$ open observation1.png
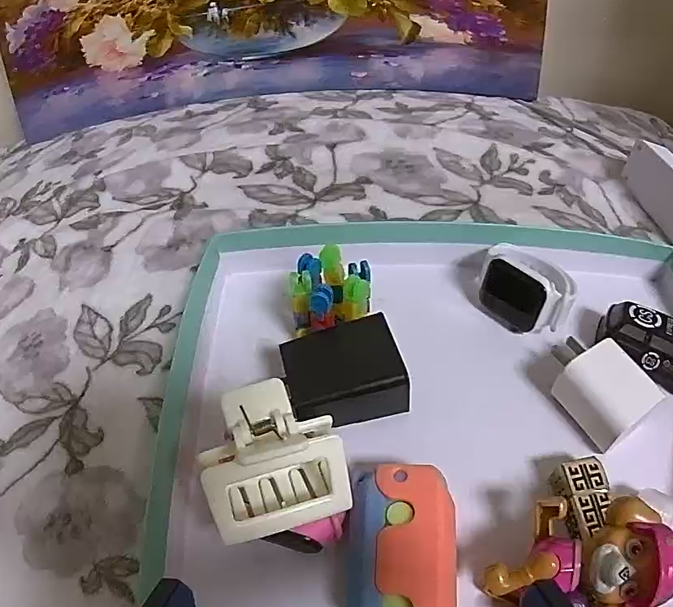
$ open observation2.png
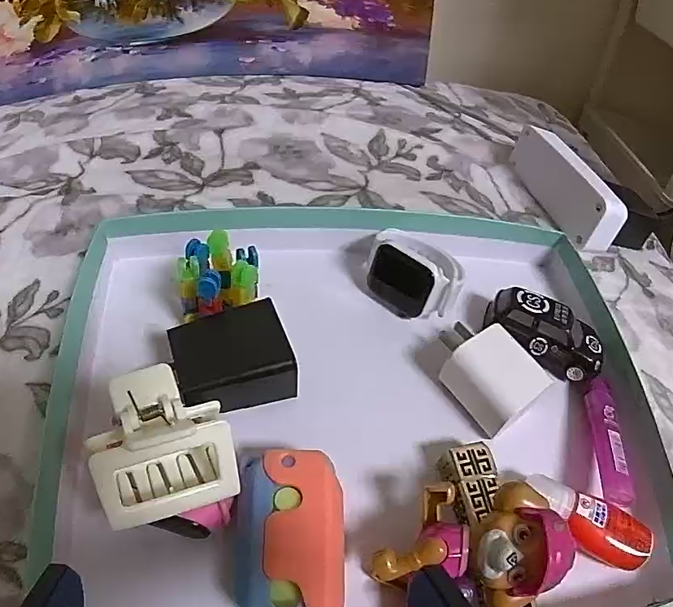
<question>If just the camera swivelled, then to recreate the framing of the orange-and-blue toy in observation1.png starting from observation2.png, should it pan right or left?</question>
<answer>Left.</answer>
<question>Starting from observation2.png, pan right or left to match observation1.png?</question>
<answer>Left.</answer>
